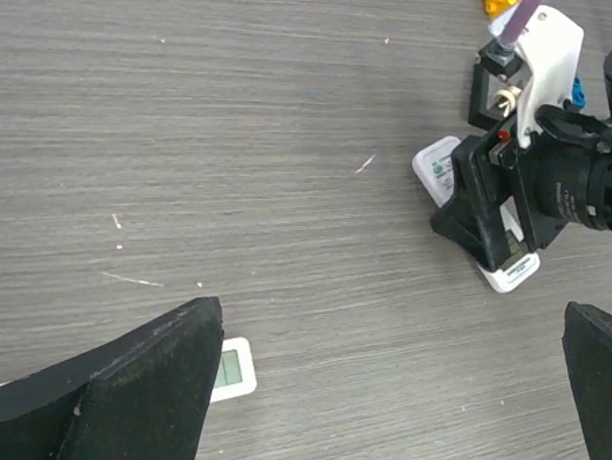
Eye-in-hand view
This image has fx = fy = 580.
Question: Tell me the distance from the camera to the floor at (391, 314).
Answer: About 43.1 cm.

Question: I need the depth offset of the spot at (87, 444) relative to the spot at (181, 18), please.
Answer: About -37.5 cm.

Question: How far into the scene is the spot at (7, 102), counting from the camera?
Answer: About 41.4 cm.

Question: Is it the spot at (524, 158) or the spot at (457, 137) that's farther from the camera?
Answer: The spot at (457, 137).

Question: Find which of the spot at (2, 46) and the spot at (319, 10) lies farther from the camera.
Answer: The spot at (319, 10).

